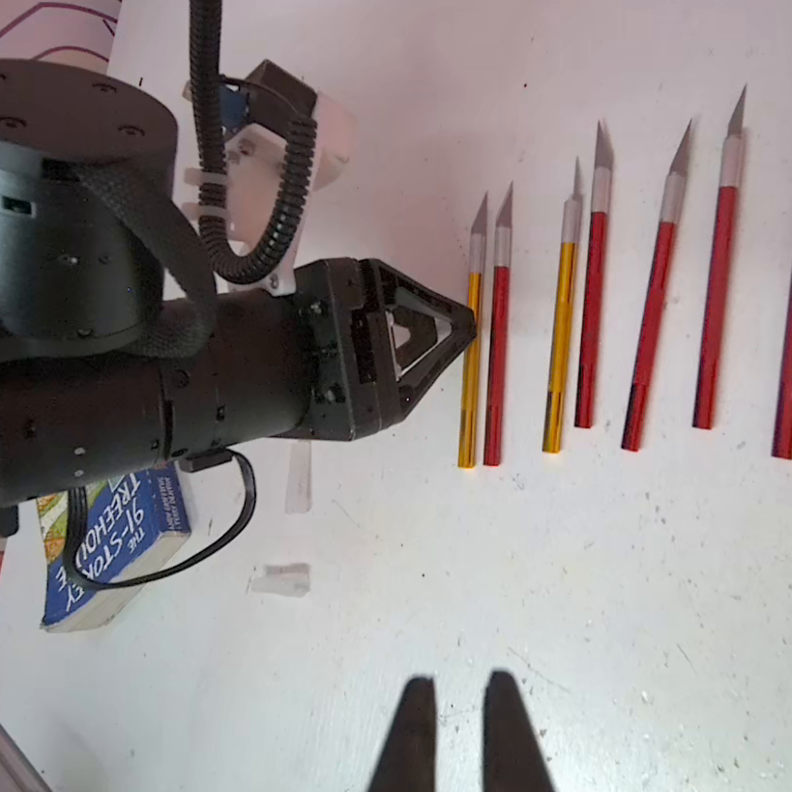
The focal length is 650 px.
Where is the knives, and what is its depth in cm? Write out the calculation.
Location: (718, 305)
Edges: (701, 428), (741, 92)
Apparent size = √((741 − 701)² + (428 − 92)²) = 338 px
Physical size ≈ 13.8 cm
Distance from the camera = focal length × physical size ÷ apparent size = 650 × 13.8 ÷ 338 = 26.5 cm
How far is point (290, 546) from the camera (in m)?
0.40
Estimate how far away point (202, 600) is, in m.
0.45
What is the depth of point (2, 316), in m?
0.18
